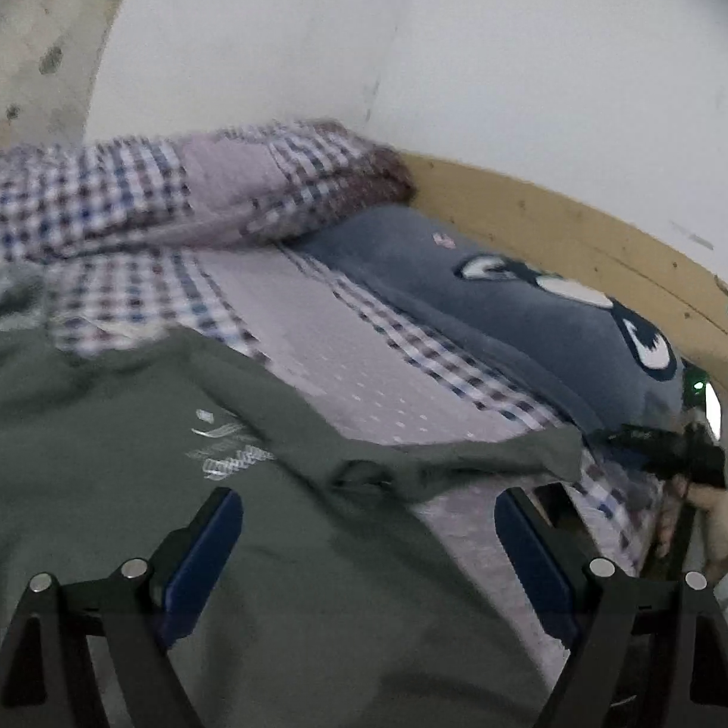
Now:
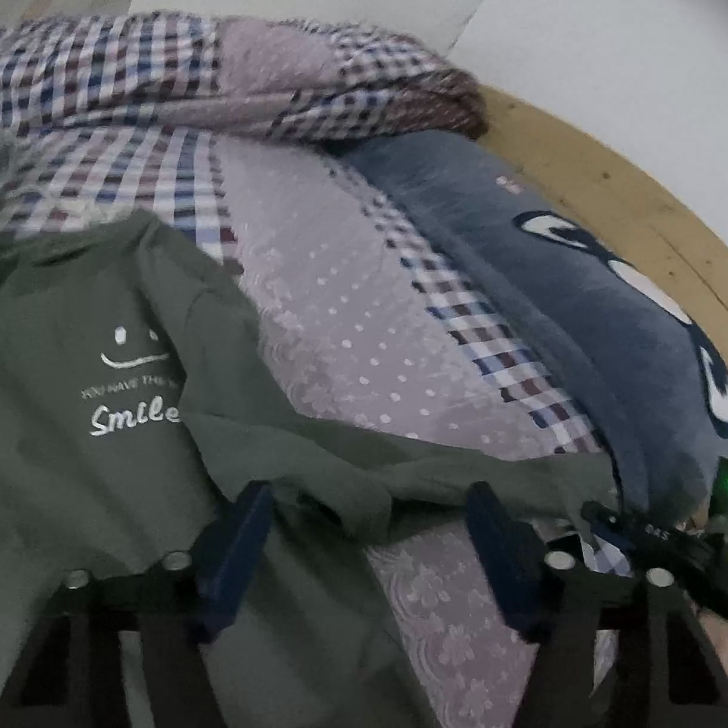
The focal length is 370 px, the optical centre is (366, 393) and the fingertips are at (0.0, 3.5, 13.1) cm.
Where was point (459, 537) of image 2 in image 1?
[470, 492]
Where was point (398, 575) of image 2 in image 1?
[436, 520]
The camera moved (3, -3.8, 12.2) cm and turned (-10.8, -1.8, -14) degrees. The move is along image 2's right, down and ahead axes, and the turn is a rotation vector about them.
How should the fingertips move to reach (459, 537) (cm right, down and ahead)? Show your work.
Same point in image 1: (470, 492)
Lens distortion: small
Corrected for the turn = (470, 492) rotated by (10.8, 1.8, 14) degrees = (460, 444)
Disparity in y = 444 - 537 = -93 px
Pixels from centre = 444 - 393 = 51 px
Depth = (focal length * move down - pixels from centre * move ahead) / disparity = (370 * (-3.8) - 51 * 12.2) / (-93) = (-1406 - 622.2) / (-93) = -2028.2 / (-93) = 21.8 cm
Right of the camera: about 6.0 cm
Down from the camera: about 9.2 cm
From the fingertips = (right, down, depth) - fingertips = (6.0, 9.2, 21.8) - (0.0, 3.5, 13.1) = (6.0, 5.7, 8.7) cm
Would closing now pinch that exact spot? no
